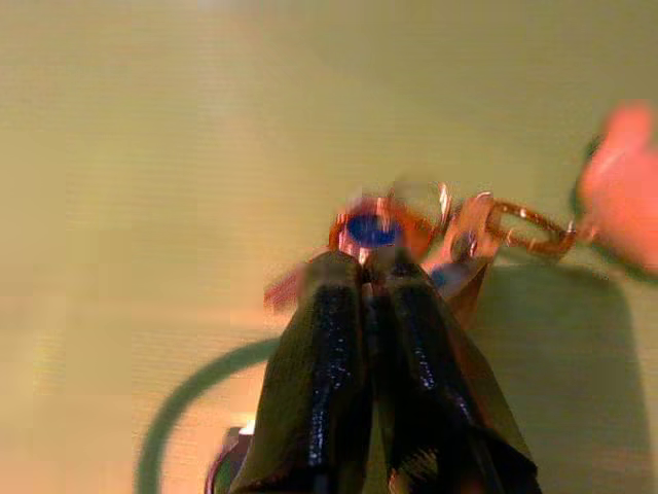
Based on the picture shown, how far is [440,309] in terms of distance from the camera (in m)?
0.07

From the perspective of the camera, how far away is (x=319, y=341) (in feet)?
0.21

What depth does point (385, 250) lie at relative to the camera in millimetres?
90

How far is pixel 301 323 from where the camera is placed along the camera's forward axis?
0.07 m

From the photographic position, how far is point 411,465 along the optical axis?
64 mm
